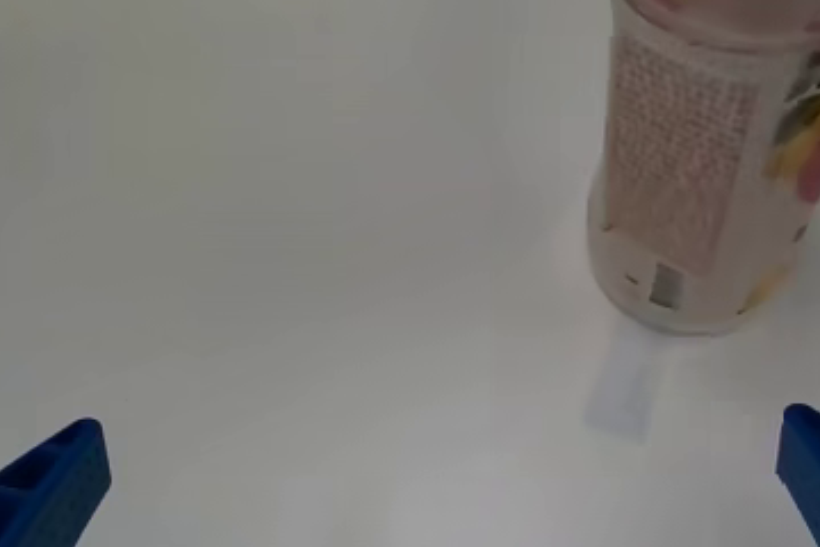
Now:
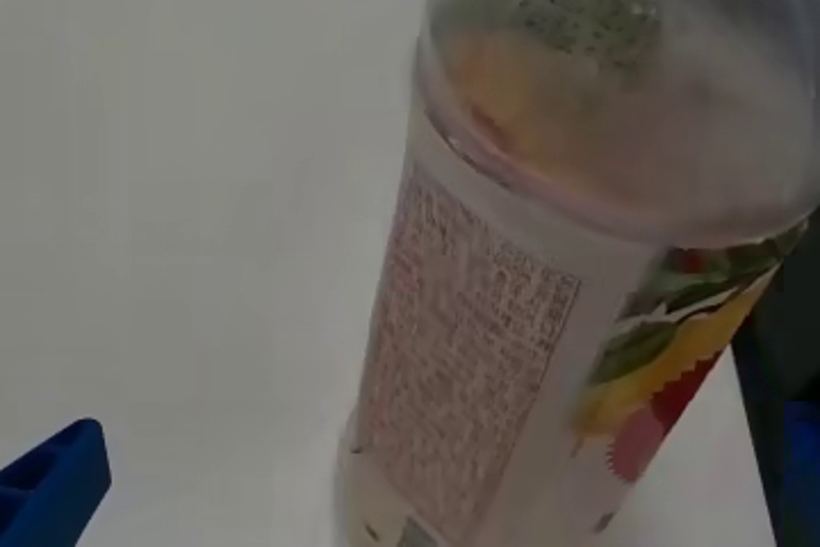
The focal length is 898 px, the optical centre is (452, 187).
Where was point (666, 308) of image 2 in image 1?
[816, 86]
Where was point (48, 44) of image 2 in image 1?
out of view
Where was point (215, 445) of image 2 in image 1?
[495, 248]
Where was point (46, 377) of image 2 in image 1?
[361, 231]
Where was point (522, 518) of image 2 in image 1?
[742, 244]
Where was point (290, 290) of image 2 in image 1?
[509, 121]
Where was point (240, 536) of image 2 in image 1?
[535, 305]
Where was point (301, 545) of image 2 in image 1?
[580, 301]
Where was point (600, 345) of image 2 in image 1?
[776, 121]
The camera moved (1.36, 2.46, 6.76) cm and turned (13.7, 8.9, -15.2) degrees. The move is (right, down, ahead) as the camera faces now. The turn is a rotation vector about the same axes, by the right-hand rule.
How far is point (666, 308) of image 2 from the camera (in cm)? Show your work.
Same point in image 1: (816, 86)
Lens distortion: small
Without the rotation = (816, 86) rotated by (-13.7, -8.9, 15.2) degrees = (652, 377)
Disparity in y = 377 - 308 = 69 px
Pixels from centre = 377 - 187 = 190 px
Depth = (focal length · move down - pixels from centre · move ahead) / disparity = (898 · 2.46 - 190 · 6.76) / 69 = (2209.08 - 1284.4) / 69 = 924.68 / 69 = 13.4 cm
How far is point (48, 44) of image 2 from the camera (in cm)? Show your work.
Same point in image 1: out of view, so can't triangulate
Estimated depth ≈ 33.7 cm
